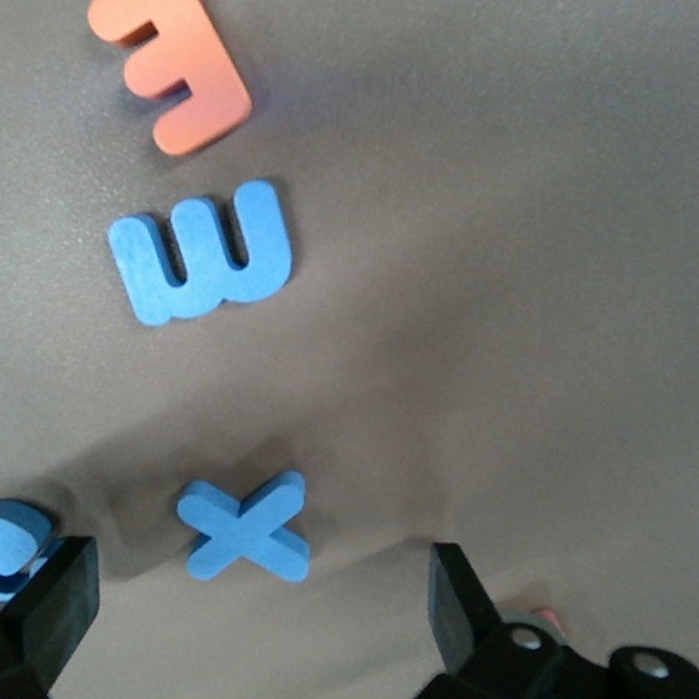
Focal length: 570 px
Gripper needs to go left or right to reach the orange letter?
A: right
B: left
B
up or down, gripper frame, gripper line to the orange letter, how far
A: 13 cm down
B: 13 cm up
B
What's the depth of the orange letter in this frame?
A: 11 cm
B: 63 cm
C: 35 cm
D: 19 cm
A
